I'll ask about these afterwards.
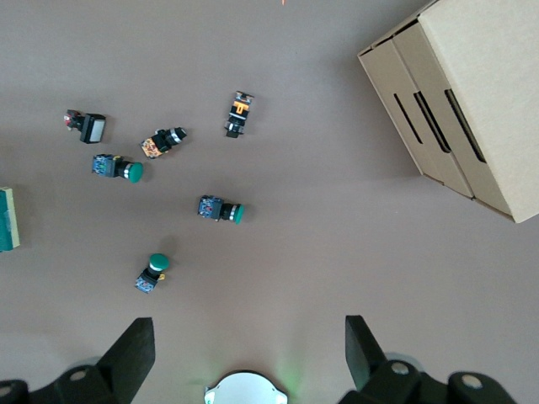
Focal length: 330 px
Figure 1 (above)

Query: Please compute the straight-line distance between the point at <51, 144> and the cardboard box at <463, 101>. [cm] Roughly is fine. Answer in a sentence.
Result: As the crow flies, the point at <51, 144> to the cardboard box at <463, 101> is 65 cm.
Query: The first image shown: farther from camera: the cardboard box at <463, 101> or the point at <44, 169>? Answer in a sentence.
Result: Of the cardboard box at <463, 101> and the point at <44, 169>, the more remote from the camera is the point at <44, 169>.
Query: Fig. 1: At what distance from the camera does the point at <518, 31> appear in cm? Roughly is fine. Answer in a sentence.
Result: Along the camera's viewing axis, the point at <518, 31> is 30 cm out.
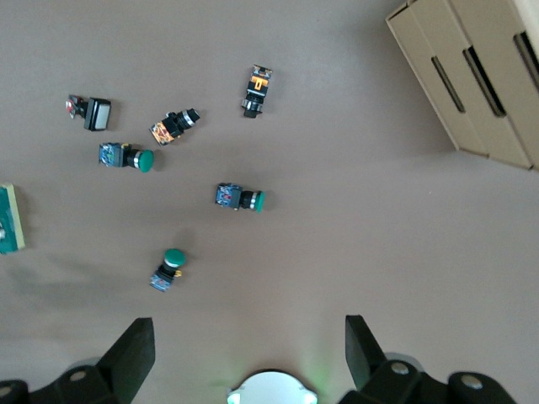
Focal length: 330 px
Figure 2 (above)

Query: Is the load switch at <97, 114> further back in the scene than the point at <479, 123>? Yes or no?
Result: yes
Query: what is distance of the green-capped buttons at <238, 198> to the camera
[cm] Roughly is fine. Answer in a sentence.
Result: The green-capped buttons at <238, 198> are at a depth of 54 cm.
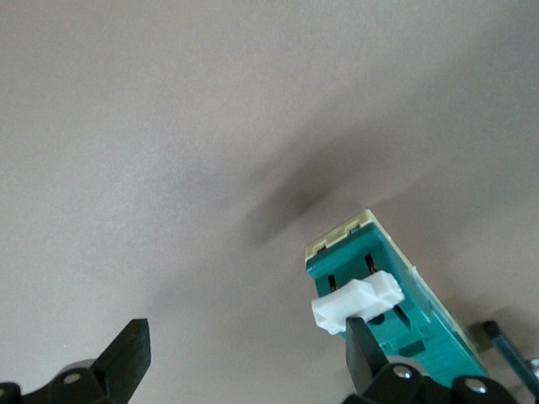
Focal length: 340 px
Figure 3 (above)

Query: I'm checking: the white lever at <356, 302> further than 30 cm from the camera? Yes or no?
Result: no
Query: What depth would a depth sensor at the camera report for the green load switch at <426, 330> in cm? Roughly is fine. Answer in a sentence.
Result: Seen from the camera, the green load switch at <426, 330> lies at a depth of 17 cm.
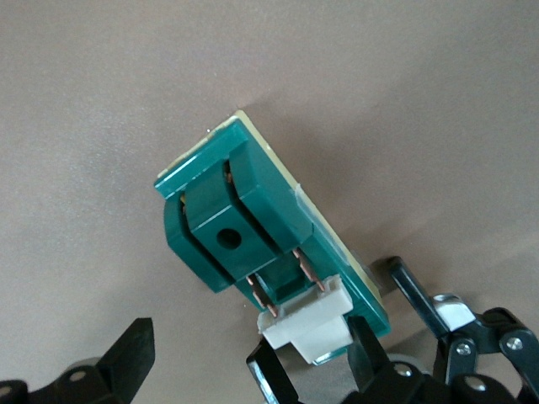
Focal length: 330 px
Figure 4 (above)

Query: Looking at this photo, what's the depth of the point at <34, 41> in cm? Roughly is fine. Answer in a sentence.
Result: From the look of it, the point at <34, 41> is 13 cm from the camera.
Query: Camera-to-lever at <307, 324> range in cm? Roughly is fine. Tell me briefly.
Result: The depth of the lever at <307, 324> is 13 cm.
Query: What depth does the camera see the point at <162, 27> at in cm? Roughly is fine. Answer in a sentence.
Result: From the lens, the point at <162, 27> is about 13 cm away.
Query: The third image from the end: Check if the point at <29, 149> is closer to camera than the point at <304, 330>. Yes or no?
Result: yes
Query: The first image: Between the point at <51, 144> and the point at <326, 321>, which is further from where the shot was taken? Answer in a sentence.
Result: Comparing the point at <326, 321> with the point at <51, 144>, the object at greater depth is the point at <326, 321>.
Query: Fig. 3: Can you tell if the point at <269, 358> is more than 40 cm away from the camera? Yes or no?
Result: no
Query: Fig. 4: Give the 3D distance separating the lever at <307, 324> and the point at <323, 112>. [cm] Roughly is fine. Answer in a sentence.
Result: The estimated distance from the point at <323, 112> to the lever at <307, 324> is 9 cm.
